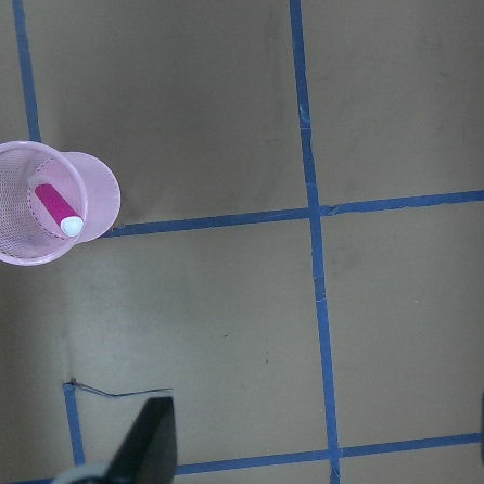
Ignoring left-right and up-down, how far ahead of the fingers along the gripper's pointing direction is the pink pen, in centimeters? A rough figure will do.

21 centimetres

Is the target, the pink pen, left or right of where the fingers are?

left

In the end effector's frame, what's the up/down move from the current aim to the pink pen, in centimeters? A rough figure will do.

up: 4 centimetres

